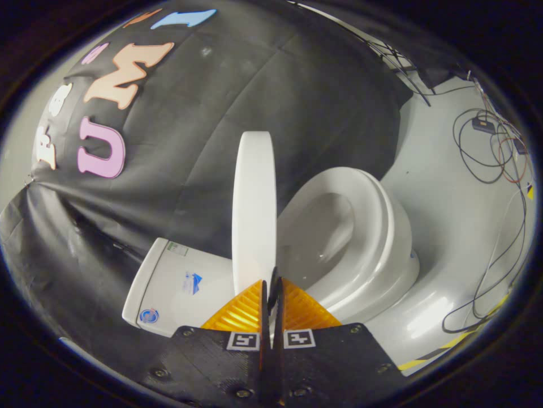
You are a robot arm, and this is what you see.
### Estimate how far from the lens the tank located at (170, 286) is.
371 mm

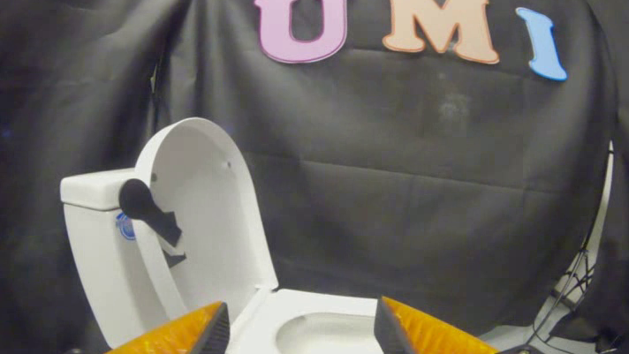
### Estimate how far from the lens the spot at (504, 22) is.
642 mm

